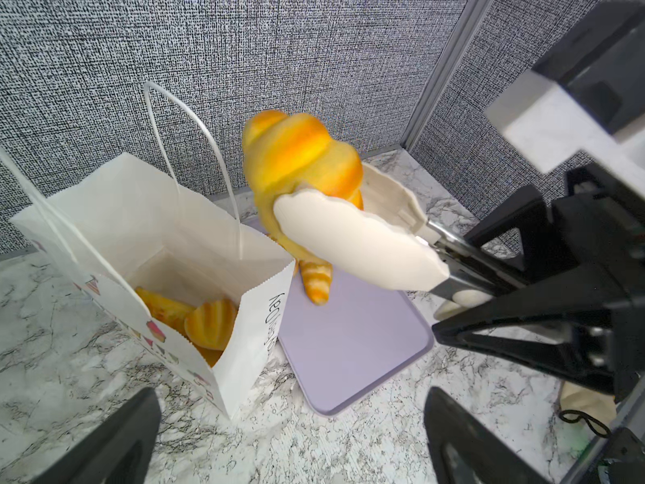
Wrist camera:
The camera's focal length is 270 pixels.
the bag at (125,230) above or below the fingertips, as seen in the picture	above
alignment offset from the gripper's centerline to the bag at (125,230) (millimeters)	198 left, 43 down
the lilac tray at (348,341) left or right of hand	right
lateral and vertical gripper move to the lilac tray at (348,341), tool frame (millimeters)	110 right, 266 down
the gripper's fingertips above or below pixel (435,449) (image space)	above
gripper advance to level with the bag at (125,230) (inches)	10
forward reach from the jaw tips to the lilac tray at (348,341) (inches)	12
